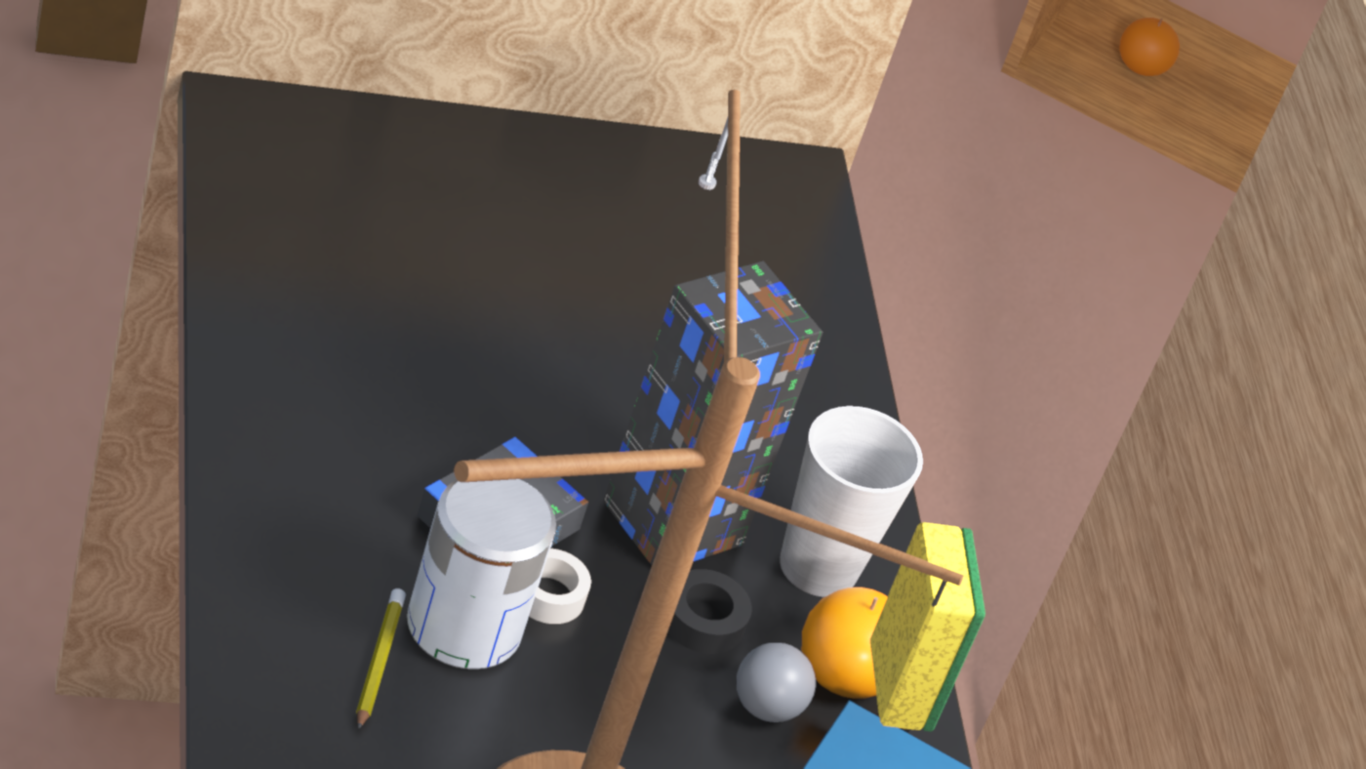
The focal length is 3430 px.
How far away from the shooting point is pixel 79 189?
3434mm

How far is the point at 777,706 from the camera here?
2.15m

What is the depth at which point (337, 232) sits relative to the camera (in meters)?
2.41

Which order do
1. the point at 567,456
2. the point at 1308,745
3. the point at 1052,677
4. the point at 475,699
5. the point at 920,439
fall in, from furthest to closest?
the point at 920,439 → the point at 1052,677 → the point at 1308,745 → the point at 475,699 → the point at 567,456

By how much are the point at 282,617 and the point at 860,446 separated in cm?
39.9

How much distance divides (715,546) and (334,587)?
262 mm

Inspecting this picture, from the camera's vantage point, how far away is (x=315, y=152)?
246.7cm

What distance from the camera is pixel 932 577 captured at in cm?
184.8

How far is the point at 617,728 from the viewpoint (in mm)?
1983

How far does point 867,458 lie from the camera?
7.428 feet

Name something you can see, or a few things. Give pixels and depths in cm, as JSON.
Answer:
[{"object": "cup", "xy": [847, 494], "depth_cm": 219.5}]

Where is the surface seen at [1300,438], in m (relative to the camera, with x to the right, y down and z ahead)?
(0.461, 0.040, 2.563)

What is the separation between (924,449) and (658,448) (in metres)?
1.28

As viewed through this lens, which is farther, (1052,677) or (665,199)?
(1052,677)

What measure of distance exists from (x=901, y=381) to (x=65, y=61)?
929 millimetres

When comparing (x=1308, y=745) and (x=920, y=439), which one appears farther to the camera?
(x=920, y=439)

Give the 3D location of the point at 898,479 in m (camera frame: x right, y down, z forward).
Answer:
(0.141, 0.062, 2.249)

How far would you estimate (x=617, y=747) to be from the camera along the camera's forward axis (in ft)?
6.55
